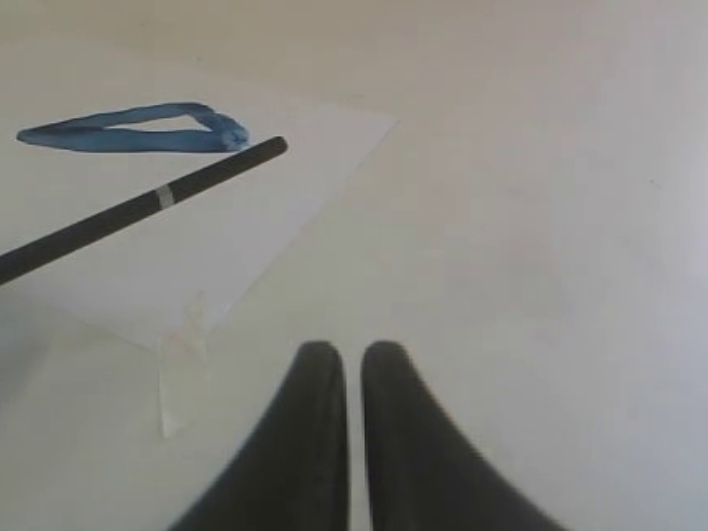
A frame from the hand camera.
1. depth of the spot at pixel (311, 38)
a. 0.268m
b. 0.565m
b
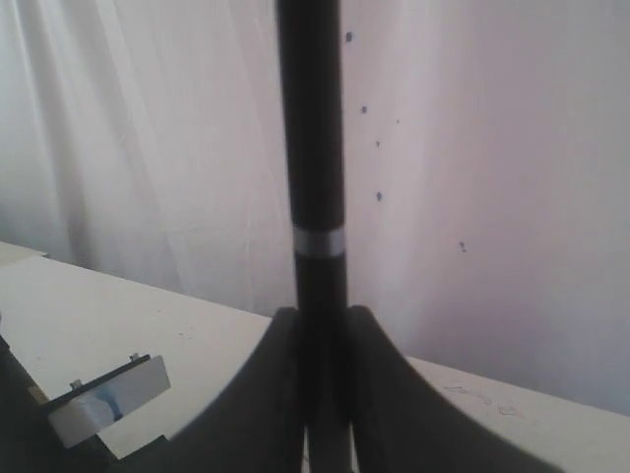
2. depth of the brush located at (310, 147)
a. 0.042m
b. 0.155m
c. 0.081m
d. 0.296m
c
